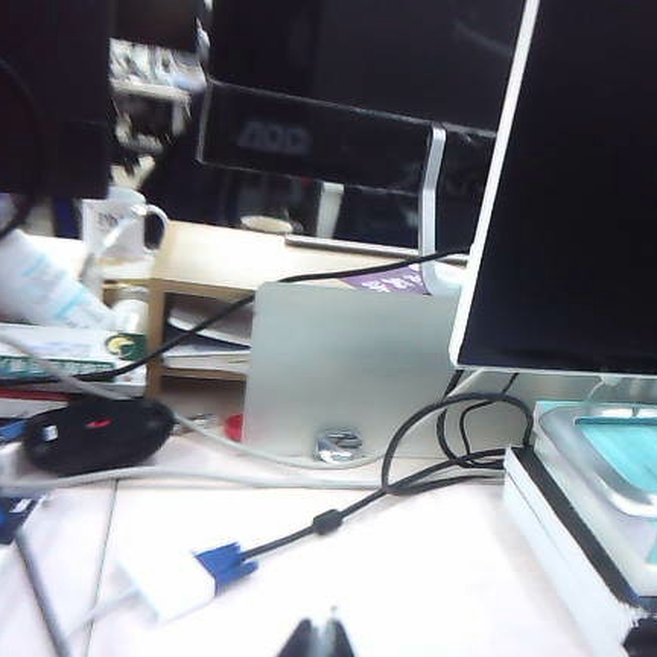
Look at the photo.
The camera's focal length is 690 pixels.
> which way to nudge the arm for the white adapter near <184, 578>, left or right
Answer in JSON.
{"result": "left"}
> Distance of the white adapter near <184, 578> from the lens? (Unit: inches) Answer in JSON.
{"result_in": 17.7}
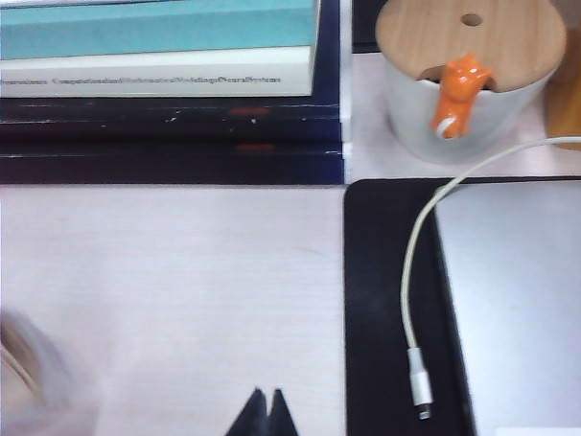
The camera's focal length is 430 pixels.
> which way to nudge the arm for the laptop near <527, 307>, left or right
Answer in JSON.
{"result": "right"}
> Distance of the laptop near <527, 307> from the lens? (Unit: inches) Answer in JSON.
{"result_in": 8.6}
